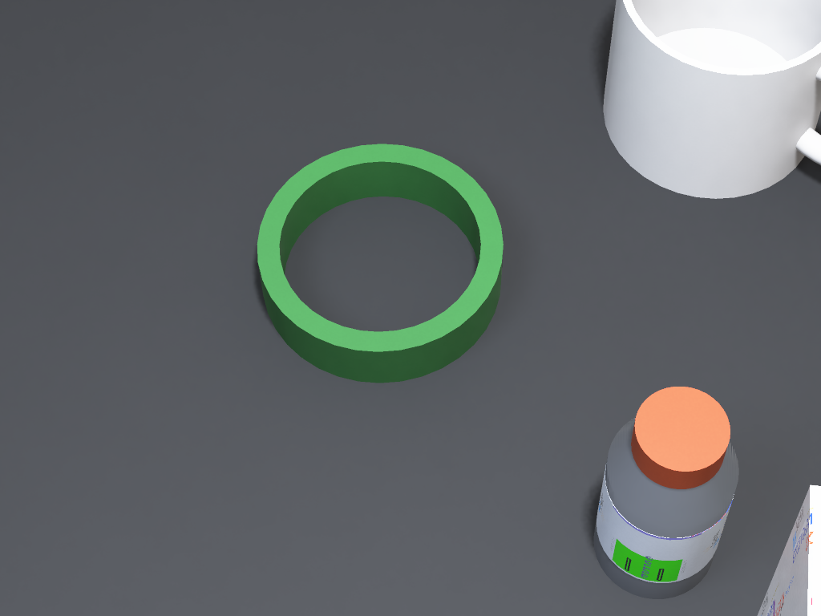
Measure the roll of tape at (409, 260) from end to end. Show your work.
Physical span ≈ 9.1 cm
Opposite edges: (259, 273), (501, 253)
Span in the image = √((501 - 259)² + (273 - 253)²) = 243 px
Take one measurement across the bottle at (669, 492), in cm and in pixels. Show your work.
Physical span ≈ 4.1 cm
Opposite edges: (604, 473), (728, 510)
Span in the image = √((728 - 604)² + (510 - 473)²) = 129 px
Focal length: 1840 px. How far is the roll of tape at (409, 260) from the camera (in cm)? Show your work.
Distance from the camera = focal length × physical span / span in the image = 1840 × 9.1 / 243 = 68.9 cm
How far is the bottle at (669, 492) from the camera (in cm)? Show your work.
Distance from the camera = focal length × physical span / span in the image = 1840 × 4.1 / 129 = 58.5 cm
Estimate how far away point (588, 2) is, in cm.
78.3
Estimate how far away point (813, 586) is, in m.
0.397
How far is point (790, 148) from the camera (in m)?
0.717
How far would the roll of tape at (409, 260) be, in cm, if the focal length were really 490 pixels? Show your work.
Distance from the camera = focal length × physical span / span in the image = 490 × 9.1 / 243 = 18.3 cm
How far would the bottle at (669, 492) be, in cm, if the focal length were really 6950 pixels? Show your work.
Distance from the camera = focal length × physical span / span in the image = 6950 × 4.1 / 129 = 220.9 cm
